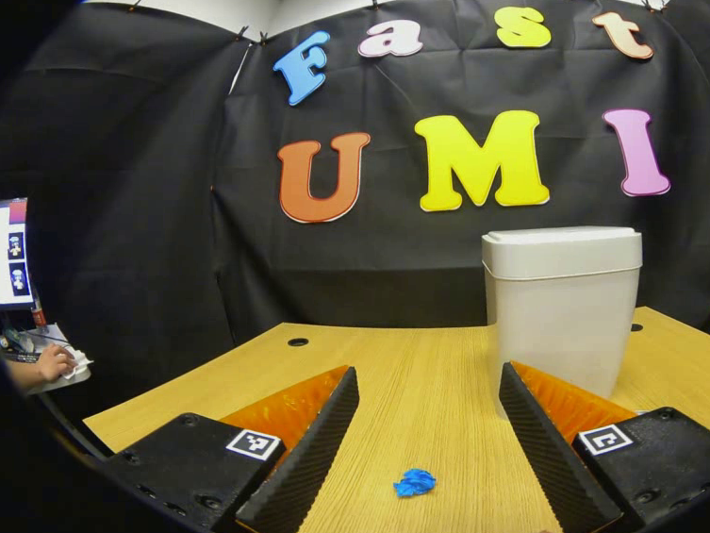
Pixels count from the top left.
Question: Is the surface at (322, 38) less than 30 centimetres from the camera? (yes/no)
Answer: No.

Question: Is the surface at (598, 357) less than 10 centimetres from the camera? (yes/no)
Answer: No.

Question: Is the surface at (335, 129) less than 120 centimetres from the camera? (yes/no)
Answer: Yes.

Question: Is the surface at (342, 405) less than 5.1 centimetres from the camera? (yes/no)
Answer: No.

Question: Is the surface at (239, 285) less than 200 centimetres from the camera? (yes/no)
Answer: Yes.

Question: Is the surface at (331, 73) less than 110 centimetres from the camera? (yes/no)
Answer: Yes.

